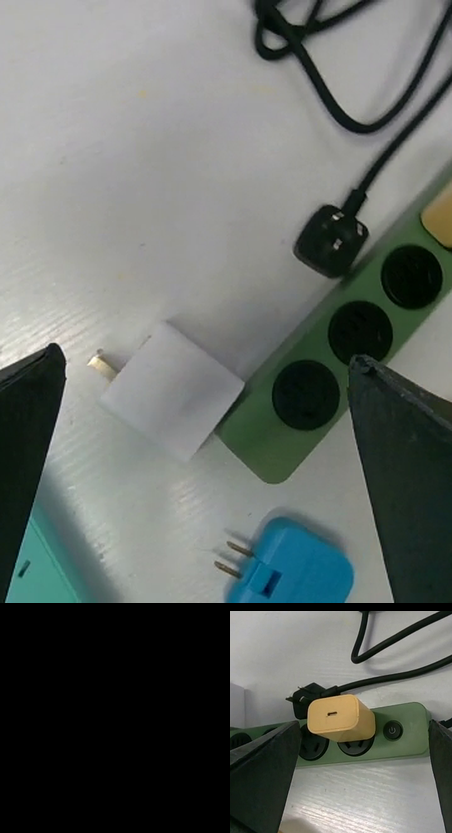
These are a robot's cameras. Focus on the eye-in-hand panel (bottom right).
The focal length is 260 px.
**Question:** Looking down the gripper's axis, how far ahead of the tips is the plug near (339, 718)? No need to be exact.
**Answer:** Around 1in

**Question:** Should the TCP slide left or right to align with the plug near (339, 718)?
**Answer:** Left

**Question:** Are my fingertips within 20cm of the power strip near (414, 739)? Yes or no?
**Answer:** Yes

